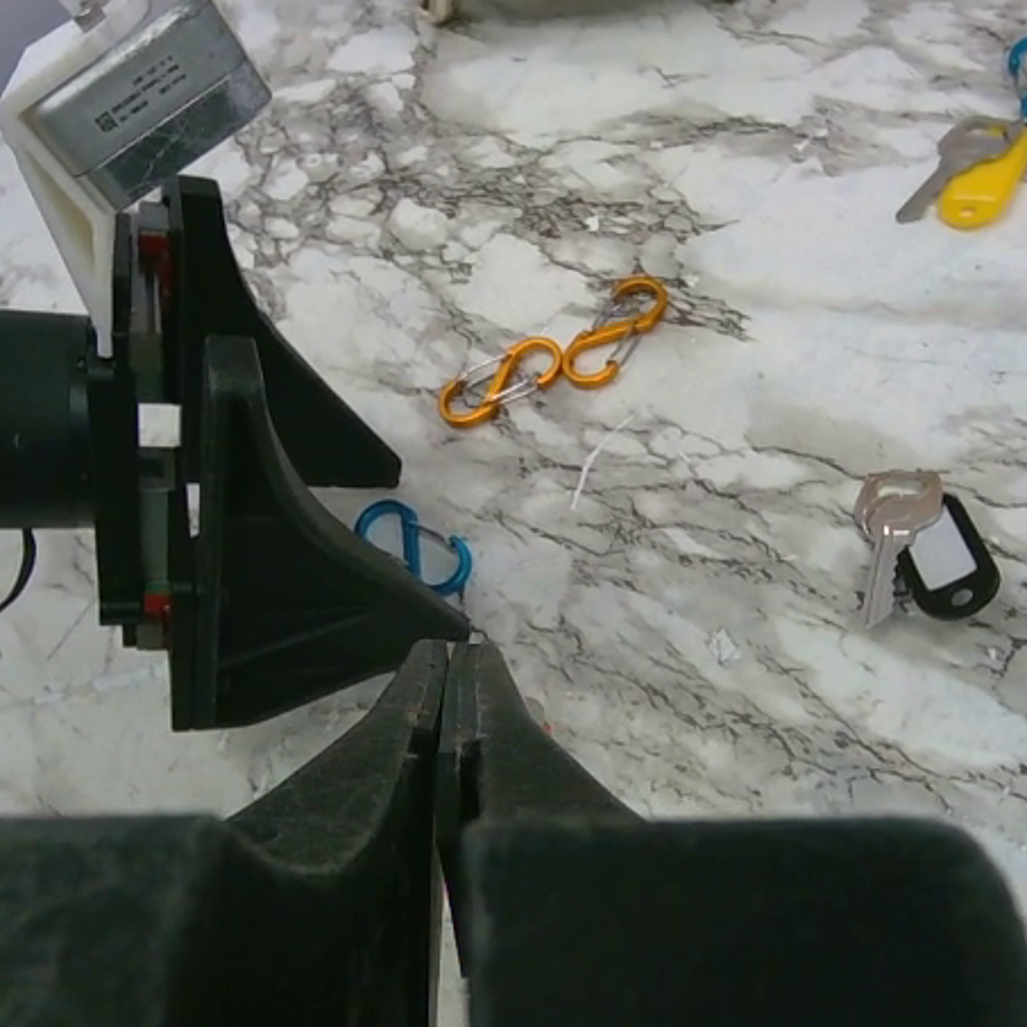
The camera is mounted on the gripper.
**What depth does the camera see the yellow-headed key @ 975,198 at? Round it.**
It's roughly 31 cm from the lens.

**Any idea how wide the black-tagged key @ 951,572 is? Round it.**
That'd be about 2 cm.

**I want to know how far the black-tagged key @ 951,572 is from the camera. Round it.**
The depth is 24 cm.

